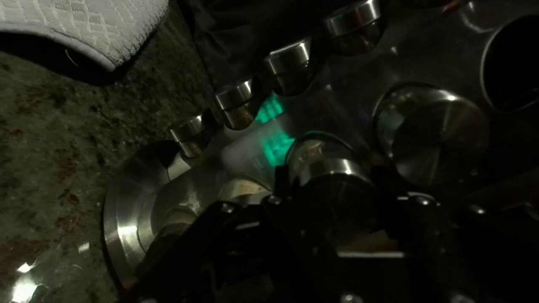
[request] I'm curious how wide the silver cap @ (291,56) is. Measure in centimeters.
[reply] That'd be about 1.7 centimeters.
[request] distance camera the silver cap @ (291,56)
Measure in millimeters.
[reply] It's 241 millimeters away.
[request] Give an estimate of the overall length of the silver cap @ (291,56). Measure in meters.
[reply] Somewhere around 0.037 meters.
